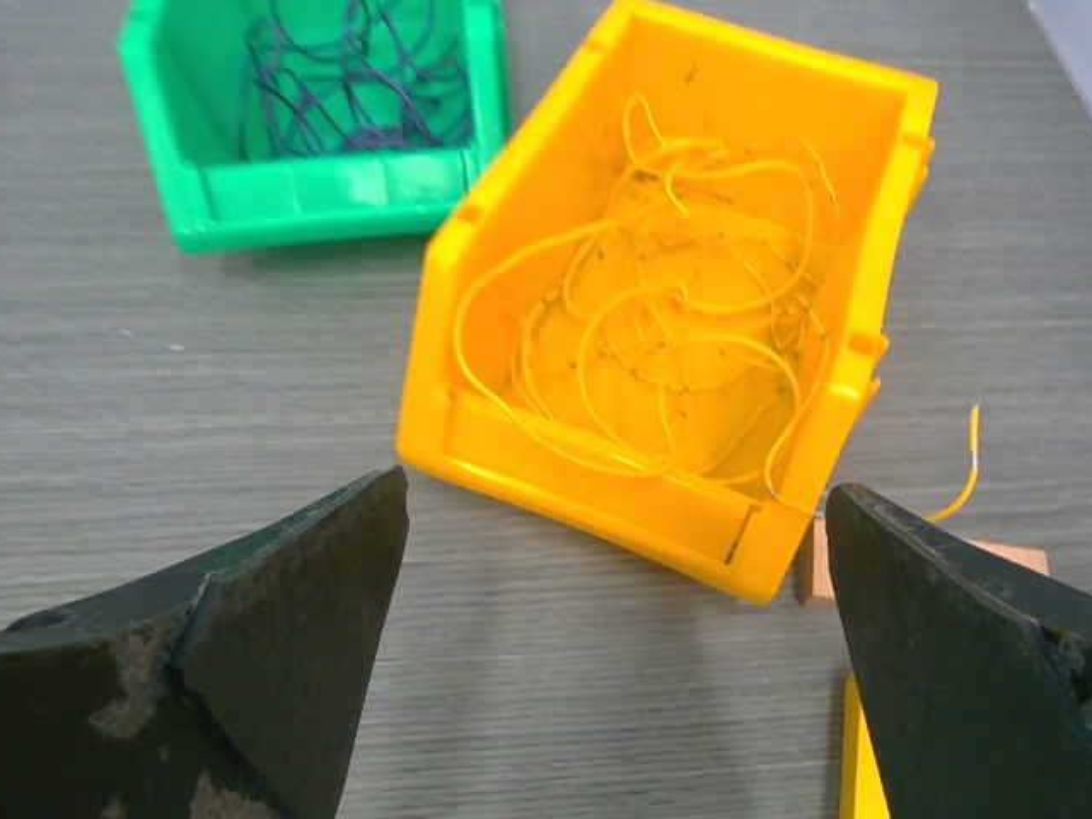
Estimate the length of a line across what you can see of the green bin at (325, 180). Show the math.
Actual span: about 12.3 cm
Edges: (139, 126), (509, 126)
Span in pixels = 509 - 139 = 370 px
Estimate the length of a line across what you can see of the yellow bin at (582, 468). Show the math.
Actual span: about 12.5 cm
Edges: (434, 240), (888, 343)
Span in pixels = sqrt((888 - 434)^2 + (343 - 240)^2) = 466 px
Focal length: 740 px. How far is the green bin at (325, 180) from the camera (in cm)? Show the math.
Depth = focal length * actual span / span in pixels = 740 * 12.3 / 370 = 24.6 cm
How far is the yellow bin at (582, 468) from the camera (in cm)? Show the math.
Depth = focal length * actual span / span in pixels = 740 * 12.5 / 466 = 19.8 cm
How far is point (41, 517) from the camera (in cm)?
23.4
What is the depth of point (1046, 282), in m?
0.31
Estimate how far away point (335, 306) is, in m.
0.28
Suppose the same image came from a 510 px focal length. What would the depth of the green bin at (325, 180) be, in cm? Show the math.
Depth = focal length * actual span / span in pixels = 510 * 12.3 / 370 = 17.0 cm
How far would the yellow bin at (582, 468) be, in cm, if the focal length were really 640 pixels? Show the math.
Depth = focal length * actual span / span in pixels = 640 * 12.5 / 466 = 17.2 cm
